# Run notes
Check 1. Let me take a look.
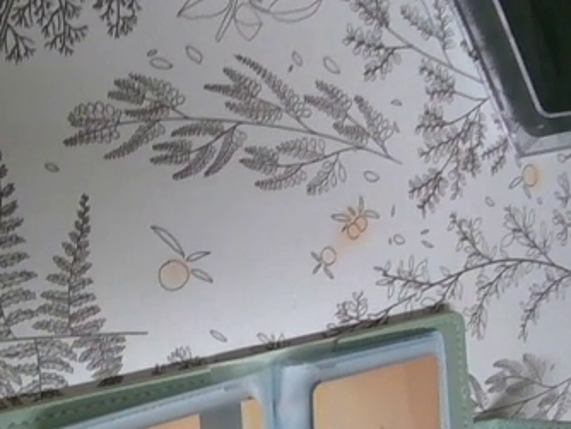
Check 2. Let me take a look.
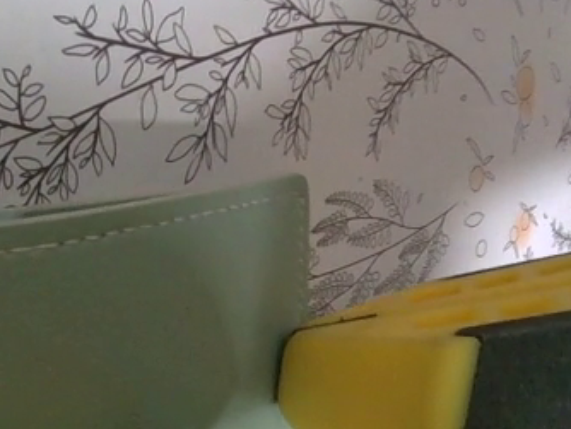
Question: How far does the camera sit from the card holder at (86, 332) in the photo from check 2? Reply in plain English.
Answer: From the look of it, the card holder at (86, 332) in the photo from check 2 is 0.086 metres from the camera.

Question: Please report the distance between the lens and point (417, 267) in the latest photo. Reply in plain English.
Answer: The range from the camera to point (417, 267) in the latest photo is 0.183 metres.

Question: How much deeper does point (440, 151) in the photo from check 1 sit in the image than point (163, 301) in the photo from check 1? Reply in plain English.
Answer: Subtracting the depth of point (163, 301) in the photo from check 1 from that of point (440, 151) in the photo from check 1 gives 0.066 metres.

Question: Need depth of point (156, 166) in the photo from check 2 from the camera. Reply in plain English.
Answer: From the look of it, point (156, 166) in the photo from check 2 is 0.116 metres from the camera.

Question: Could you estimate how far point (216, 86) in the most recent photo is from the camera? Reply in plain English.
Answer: From where the picture was taken, point (216, 86) in the most recent photo is about 0.124 metres away.

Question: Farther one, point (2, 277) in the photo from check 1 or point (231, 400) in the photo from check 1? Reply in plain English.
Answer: Of point (2, 277) in the photo from check 1 and point (231, 400) in the photo from check 1, the camera is farther from point (231, 400) in the photo from check 1.

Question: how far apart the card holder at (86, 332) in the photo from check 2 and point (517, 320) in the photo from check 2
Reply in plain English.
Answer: From the card holder at (86, 332) in the photo from check 2 to point (517, 320) in the photo from check 2 it is 0.059 metres.

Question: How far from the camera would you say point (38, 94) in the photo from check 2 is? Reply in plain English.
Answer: In camera coordinates, point (38, 94) in the photo from check 2 has a depth of 0.099 metres.

